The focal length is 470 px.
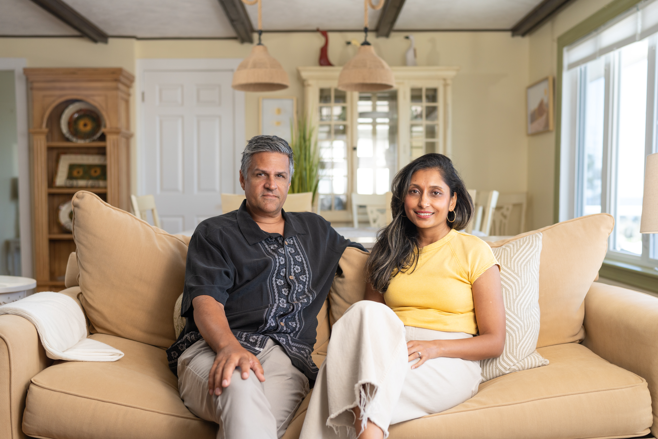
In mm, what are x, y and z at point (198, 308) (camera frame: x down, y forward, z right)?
(244, 1281, -359)

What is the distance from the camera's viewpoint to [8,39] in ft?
15.3

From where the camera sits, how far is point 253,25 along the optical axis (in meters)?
4.42

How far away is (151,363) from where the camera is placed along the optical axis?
1.45 metres

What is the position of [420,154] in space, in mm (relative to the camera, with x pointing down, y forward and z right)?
(-631, 4488, 880)

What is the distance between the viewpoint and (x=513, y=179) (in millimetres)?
4742

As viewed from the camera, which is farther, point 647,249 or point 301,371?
point 647,249

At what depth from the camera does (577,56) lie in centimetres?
369

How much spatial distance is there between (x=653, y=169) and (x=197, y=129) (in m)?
4.15

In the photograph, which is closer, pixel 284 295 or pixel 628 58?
pixel 284 295

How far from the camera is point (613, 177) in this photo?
3.25 meters

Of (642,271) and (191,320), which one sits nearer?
(191,320)

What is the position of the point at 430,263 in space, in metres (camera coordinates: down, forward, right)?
(0.13, 1.42, 0.31)

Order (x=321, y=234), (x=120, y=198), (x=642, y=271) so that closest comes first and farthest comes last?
(x=321, y=234), (x=642, y=271), (x=120, y=198)

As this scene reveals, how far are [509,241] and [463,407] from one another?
0.64 metres

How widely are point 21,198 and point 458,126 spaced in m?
4.47

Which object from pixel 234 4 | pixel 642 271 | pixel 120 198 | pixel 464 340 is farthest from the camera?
pixel 120 198

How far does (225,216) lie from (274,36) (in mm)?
3637

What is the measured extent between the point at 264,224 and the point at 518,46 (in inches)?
163

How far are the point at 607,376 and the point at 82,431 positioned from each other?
1.41 m

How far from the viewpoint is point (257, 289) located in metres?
1.41

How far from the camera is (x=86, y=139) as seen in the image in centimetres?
460

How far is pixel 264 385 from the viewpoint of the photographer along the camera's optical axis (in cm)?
124
